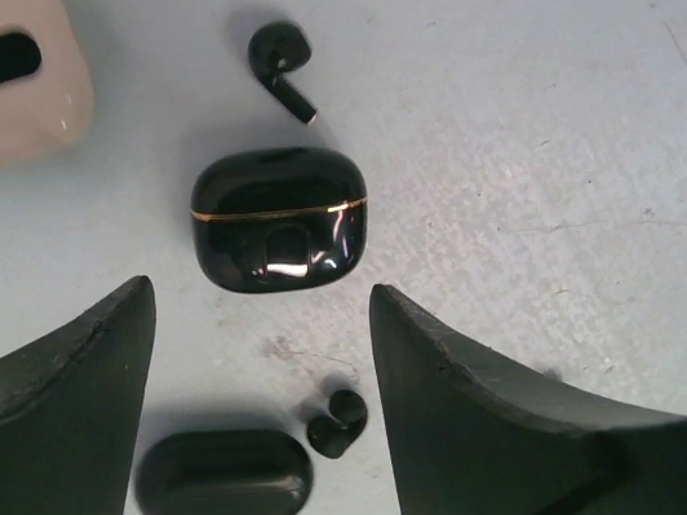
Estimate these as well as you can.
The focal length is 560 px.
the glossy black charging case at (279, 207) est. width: 49 mm
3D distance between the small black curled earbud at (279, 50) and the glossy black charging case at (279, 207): 44 mm
